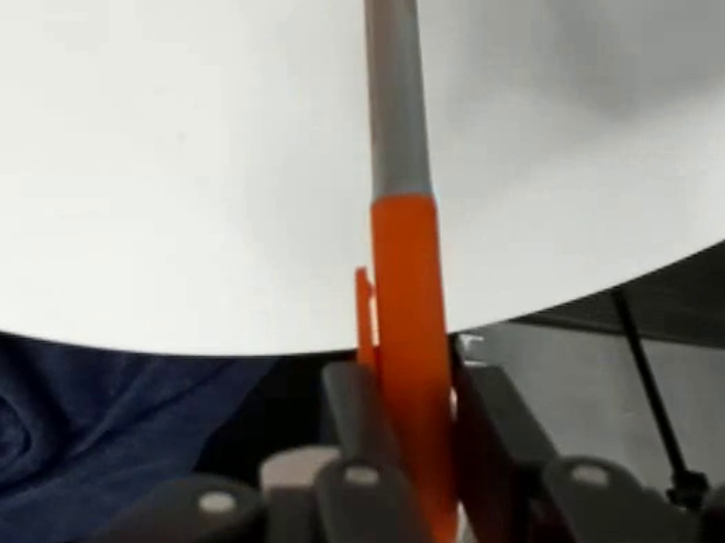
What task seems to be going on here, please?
Gripping a pen or marker
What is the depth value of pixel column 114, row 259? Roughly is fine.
Around 39cm.
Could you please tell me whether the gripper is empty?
No, it isn't
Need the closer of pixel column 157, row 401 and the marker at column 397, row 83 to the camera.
The marker at column 397, row 83.
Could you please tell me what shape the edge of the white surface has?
Curved, like an arc
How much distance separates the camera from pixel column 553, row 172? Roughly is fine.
Around 38cm.
